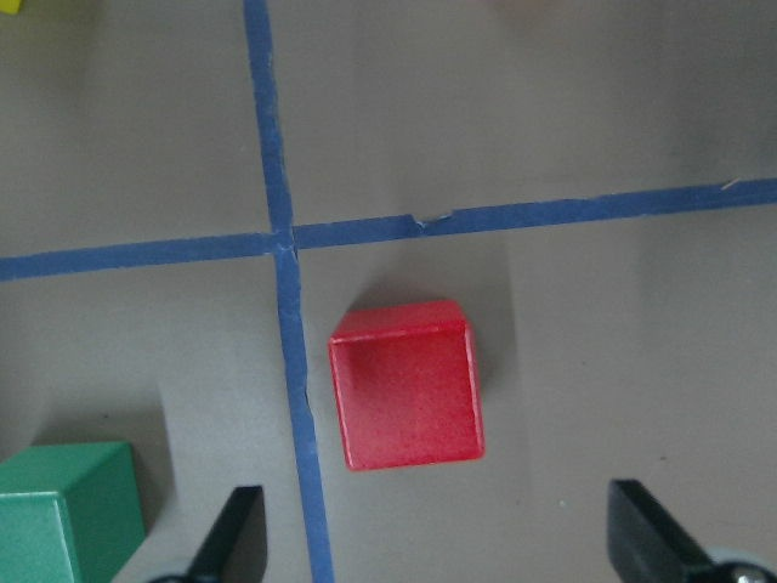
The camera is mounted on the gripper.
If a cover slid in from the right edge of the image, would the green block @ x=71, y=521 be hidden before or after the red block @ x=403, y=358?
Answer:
after
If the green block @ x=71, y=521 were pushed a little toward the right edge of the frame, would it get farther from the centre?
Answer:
no
